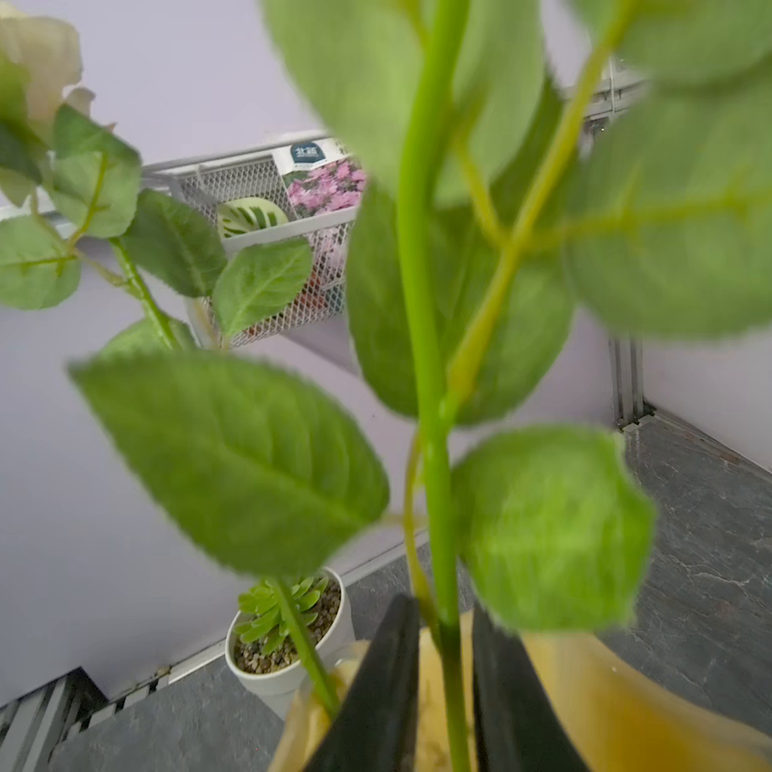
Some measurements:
camera image wise should i go up or down to be aiming at the small white pot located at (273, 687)
Down.

What's the approach-axis offset to the small white pot from the fingertips (cm)?
Approximately 11.3 cm.

For alignment with the small white pot, what lateral step should the arm take (cm)?
Left: 11.6 cm.

